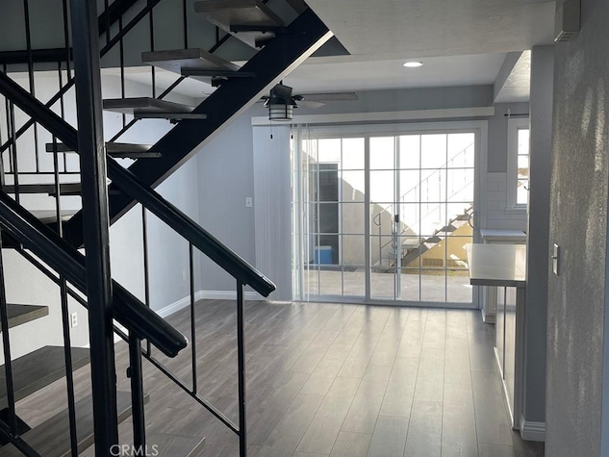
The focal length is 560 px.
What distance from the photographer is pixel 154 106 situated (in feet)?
8.34

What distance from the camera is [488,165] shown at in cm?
610

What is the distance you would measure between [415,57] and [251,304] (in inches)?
163

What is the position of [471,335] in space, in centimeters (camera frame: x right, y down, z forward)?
(157, 100, 522)

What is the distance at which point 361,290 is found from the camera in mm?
6621

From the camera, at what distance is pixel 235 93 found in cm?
286

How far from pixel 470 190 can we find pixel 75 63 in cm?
554

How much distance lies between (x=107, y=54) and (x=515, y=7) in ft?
7.55

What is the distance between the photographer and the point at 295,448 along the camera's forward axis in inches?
121

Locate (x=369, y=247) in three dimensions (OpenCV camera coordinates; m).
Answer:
(0.77, 0.23, 6.56)

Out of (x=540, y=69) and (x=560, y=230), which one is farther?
(x=540, y=69)

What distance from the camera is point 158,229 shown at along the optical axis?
5947 millimetres

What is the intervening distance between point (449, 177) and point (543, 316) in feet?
11.0

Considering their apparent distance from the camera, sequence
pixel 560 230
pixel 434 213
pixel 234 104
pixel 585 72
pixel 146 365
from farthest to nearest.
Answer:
pixel 434 213 > pixel 146 365 > pixel 234 104 > pixel 560 230 > pixel 585 72

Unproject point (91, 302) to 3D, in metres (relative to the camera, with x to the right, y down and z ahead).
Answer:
(-0.46, 0.16, 1.21)

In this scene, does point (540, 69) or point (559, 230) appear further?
point (540, 69)

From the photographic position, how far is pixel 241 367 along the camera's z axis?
189 centimetres

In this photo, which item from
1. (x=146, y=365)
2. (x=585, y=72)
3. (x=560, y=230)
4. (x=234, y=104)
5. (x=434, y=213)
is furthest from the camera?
(x=434, y=213)

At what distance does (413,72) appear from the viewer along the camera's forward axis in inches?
206

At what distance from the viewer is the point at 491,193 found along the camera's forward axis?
610 centimetres

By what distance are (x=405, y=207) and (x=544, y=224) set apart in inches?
132

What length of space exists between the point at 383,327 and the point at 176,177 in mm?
2893

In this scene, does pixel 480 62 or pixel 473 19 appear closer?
pixel 473 19
